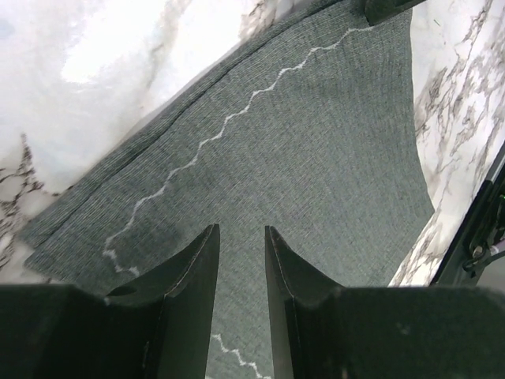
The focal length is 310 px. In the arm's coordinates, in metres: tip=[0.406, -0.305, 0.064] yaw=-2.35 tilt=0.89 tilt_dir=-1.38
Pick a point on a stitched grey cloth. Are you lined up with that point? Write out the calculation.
Stitched grey cloth: pixel (302, 149)
Spot straight below the gripper: (204, 215)
Offset right in the picture ~ 0.077 m
Offset up in the picture ~ 0.036 m
Picture right, in the arm's axes = (cos(yaw), sin(yaw)) = (cos(-2.35), sin(-2.35)) = (-0.703, -0.711)
Picture up, in the arm's axes = (-sin(yaw), cos(yaw)) = (0.711, -0.703)
Move = offset right * picture right + offset up * picture up = 0.077 * (-0.703, -0.711) + 0.036 * (0.711, -0.703) = (-0.029, -0.080) m
New position = tip + move = (0.406, -0.305) + (-0.029, -0.080) = (0.377, -0.385) m
Distance to move = sqrt((-0.029)**2 + (-0.080)**2) = 0.085 m
Lined up (within 0.02 m)? 0.085 >= 0.02, so no
